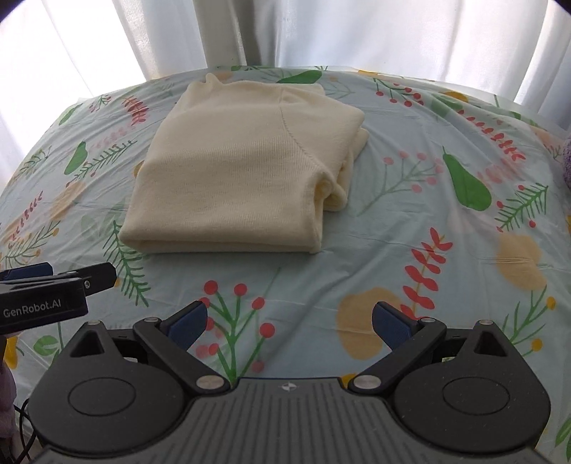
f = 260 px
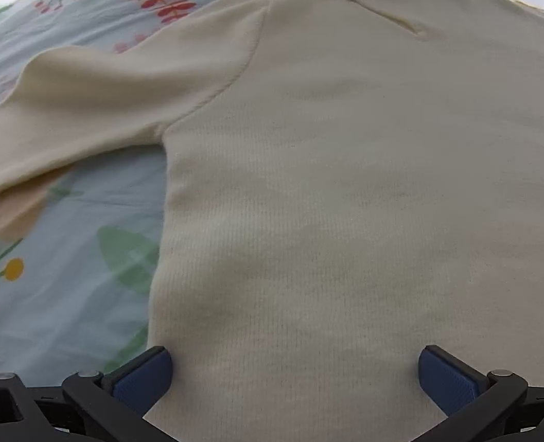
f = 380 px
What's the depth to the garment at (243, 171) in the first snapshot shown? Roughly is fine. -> 9 inches
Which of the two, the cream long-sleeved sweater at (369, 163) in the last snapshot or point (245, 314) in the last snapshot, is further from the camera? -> The cream long-sleeved sweater at (369, 163) in the last snapshot
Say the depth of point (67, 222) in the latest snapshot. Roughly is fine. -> 8 inches
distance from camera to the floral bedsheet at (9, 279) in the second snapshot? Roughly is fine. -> 7 inches
